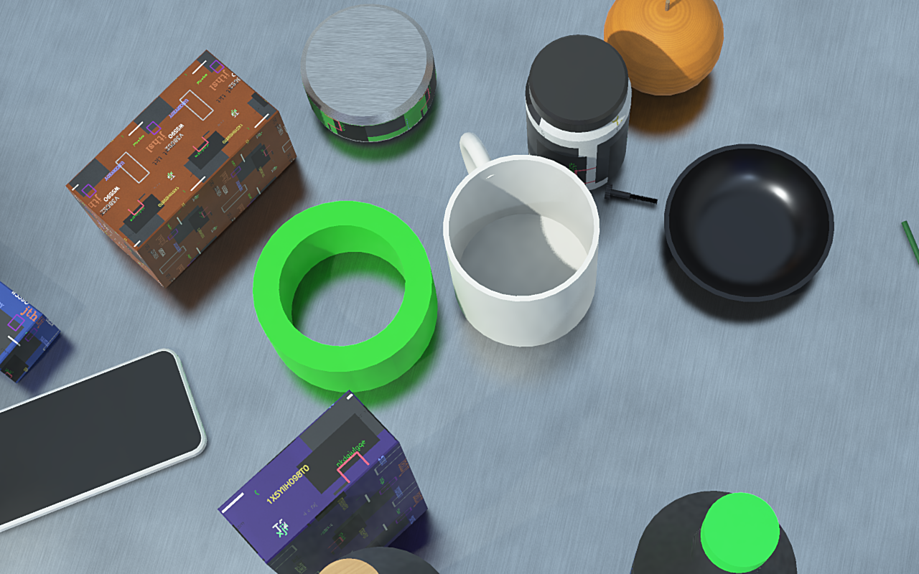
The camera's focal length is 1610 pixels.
I want to know how far the box seen at x=328, y=493 is from the camera. (Unit: centimetres) Answer in a sentence.
The camera sees the box seen at x=328, y=493 at a depth of 78.2 centimetres.

I want to know how far point x=879, y=117 is from the camera. (Unit: centimetres) Answer in a sentence.
In this image, the depth of point x=879, y=117 is roughly 102.2 centimetres.

So how far away from us is the bowl seen at x=749, y=222 in this picture in centimetres? Answer in a sentence.
The bowl seen at x=749, y=222 lies at roughly 100.1 centimetres from the camera.

distance camera point x=228, y=255
(Unit: centimetres) Answer in a sentence.
The range from the camera to point x=228, y=255 is 101.9 centimetres.

If I'm looking through this camera, how far away is the can seen at x=369, y=72 in centimetres? Answer in a sentence.
Relative to the camera, the can seen at x=369, y=72 sits at a depth of 101.5 centimetres.

Depth check: which is nearer the camera, point x=551, y=177 or point x=645, y=549? Answer in a sentence.
Between point x=551, y=177 and point x=645, y=549, the one that comes first in depth is point x=645, y=549.

Does point x=266, y=502 appear closer to the camera than the jar seen at x=579, y=107 in this picture?
yes

